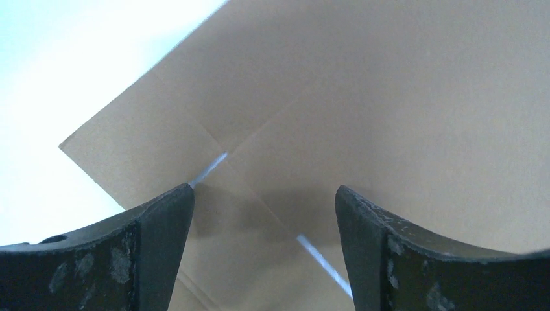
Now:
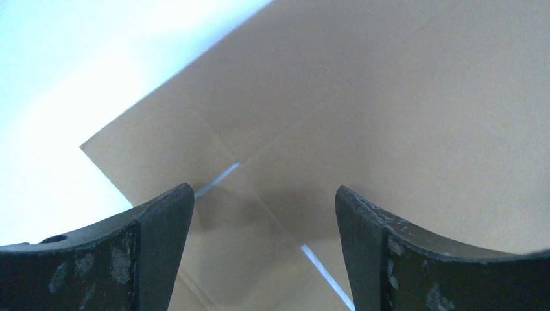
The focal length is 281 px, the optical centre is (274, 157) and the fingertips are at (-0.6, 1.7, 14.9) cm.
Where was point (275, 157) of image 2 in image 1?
[273, 155]
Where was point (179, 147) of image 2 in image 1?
[166, 141]
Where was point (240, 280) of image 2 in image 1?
[237, 279]
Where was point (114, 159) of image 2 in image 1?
[95, 156]
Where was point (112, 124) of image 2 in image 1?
[92, 120]
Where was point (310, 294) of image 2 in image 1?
[313, 293]
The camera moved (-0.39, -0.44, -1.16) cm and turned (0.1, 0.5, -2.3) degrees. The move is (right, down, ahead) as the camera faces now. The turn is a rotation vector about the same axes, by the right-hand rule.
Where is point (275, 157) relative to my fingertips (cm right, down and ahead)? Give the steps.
Match in image 1: (273, 155)
Lens distortion: small
With the camera's turn undone = (273, 155) rotated by (-0.1, -0.5, 2.3) degrees = (271, 155)
Disparity in x = 271 - 275 = -4 px, too small to triangulate
Estimated depth ≈ 15.4 cm
Right of the camera = (x - centre x) * depth / focal length = (275 - 274) * 15.4 / 281 = 0.1 cm
Down from the camera = (y - centre y) * depth / focal length = (157 - 157) * 15.4 / 281 = 0.0 cm
Offset = (right, down, depth) - fingertips = (0.1, 0.0, 15.4) - (-0.6, 1.7, 14.9) = (0.7, -1.7, 0.5) cm
Would the fingertips close on that exact spot? no
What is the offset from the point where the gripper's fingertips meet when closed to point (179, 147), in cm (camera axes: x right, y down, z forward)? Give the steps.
Match in image 1: (166, 141)
Lens distortion: small
With the camera's turn undone = (166, 141) rotated by (-0.1, -0.5, 2.3) degrees = (164, 137)
Disparity in x = 164 - 179 = -15 px
Pixels from centre = 164 - 274 = -110 px
Depth = (focal length * move right - pixels from centre * move ahead) / disparity = (281 * (-0.39) - (-110) * (-1.16)) / (-15) = (-109.59 - 127.6) / (-15) = -237.19 / (-15) = 15.8 cm
Right of the camera = (x - centre x) * depth / focal length = (179 - 274) * 15.8 / 281 = -5.3 cm
Down from the camera = (y - centre y) * depth / focal length = (147 - 157) * 15.8 / 281 = -0.6 cm
Offset = (right, down, depth) - fingertips = (-5.3, -0.6, 15.8) - (-0.6, 1.7, 14.9) = (-4.7, -2.3, 0.9) cm
Would the fingertips close on that exact spot? no
